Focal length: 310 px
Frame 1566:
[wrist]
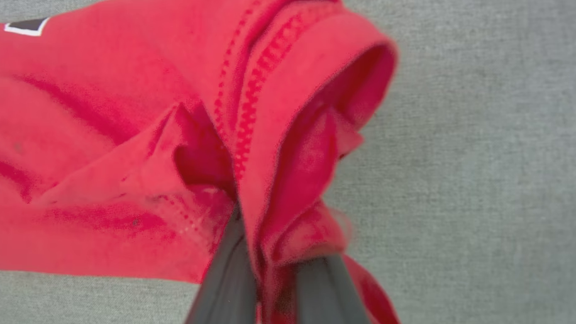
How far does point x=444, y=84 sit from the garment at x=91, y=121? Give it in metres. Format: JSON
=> {"result_m": 0.166}
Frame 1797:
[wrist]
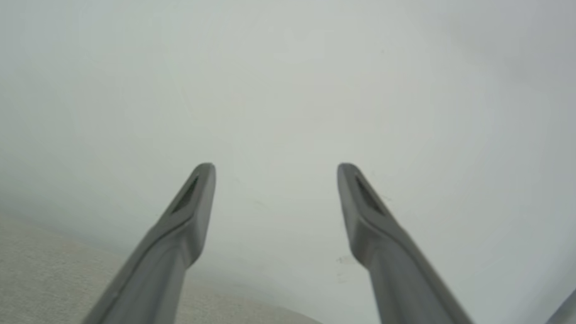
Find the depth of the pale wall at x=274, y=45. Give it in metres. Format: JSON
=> {"result_m": 0.463}
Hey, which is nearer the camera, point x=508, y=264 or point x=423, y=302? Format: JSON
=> {"result": "point x=423, y=302"}
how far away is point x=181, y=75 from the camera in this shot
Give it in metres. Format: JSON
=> {"result_m": 0.466}
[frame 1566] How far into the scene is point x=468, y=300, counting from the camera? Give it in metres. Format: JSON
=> {"result_m": 0.142}
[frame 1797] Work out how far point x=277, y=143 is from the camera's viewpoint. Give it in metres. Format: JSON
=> {"result_m": 0.512}
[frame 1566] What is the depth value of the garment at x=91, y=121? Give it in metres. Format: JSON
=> {"result_m": 0.144}
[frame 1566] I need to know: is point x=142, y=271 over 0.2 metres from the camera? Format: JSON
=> {"result": false}
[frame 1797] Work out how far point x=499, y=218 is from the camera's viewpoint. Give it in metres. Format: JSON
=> {"result_m": 0.580}
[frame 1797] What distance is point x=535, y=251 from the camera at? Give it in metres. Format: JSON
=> {"result_m": 0.605}
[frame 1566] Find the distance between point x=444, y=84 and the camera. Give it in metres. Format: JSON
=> {"result_m": 0.139}
